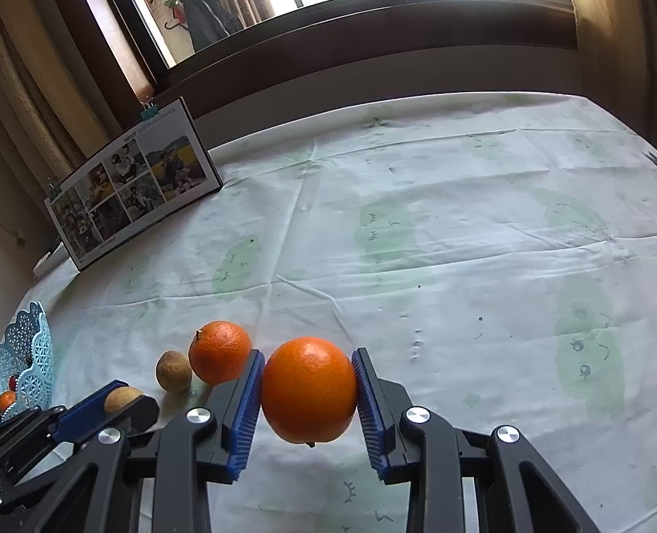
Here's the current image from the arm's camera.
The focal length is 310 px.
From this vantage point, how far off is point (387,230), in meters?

The distance from the camera to point (387,230) is 0.22 m.

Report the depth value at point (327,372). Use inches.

Looking through the camera, point (327,372) is about 4 in away.

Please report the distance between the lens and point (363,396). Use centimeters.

Measured from the camera, point (363,396) is 9 cm away.

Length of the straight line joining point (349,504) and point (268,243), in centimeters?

The actual distance between point (349,504) and point (268,243) is close to 21 cm.

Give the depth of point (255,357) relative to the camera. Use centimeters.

Point (255,357) sits 11 cm from the camera.

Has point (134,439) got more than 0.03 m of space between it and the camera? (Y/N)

Y

